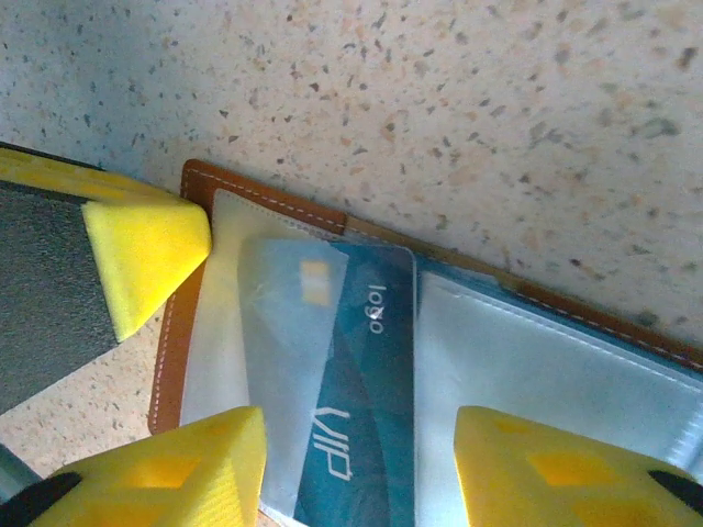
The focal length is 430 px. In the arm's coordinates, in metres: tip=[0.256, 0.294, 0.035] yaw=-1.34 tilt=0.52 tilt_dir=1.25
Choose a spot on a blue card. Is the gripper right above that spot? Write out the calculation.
Blue card: pixel (363, 373)
Spot straight below the gripper: (393, 389)
Gap right in the picture ≈ -0.009 m
Gap up in the picture ≈ 0.002 m
Picture right, in the arm's axes = (cos(yaw), sin(yaw)) = (cos(-1.34), sin(-1.34)) = (0.229, -0.973)
Picture up, in the arm's axes = (-sin(yaw), cos(yaw)) = (0.973, 0.229)
Move = gap right × picture right + gap up × picture up = -0.009 × (0.229, -0.973) + 0.002 × (0.973, 0.229) = (0.000, 0.009) m
Goal = tip + move = (0.256, 0.294) + (0.000, 0.009) = (0.256, 0.303) m
Distance to move = √(0.000² + 0.009²) = 0.009 m
Lined up (within 0.02 m)? 0.009 < 0.02, so yes
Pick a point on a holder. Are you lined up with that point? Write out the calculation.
Holder: pixel (170, 351)
Spot straight below the gripper: (393, 389)
Gap right in the picture ≈ -0.087 m
Gap up in the picture ≈ -0.007 m, after correcting for the viewing angle (in raw pixels, the point is above the landing spot)
Picture right, in the arm's axes = (cos(yaw), sin(yaw)) = (cos(-1.34), sin(-1.34)) = (0.229, -0.973)
Picture up, in the arm's axes = (-sin(yaw), cos(yaw)) = (0.973, 0.229)
Move = gap right × picture right + gap up × picture up = -0.087 × (0.229, -0.973) + (-0.007) × (0.973, 0.229) = (-0.027, 0.083) m
Goal = tip + move = (0.256, 0.294) + (-0.027, 0.083) = (0.229, 0.377) m
Distance to move = √((-0.027)² + 0.083²) = 0.087 m
Lined up (within 0.02 m)? 0.087 ≥ 0.02, so no
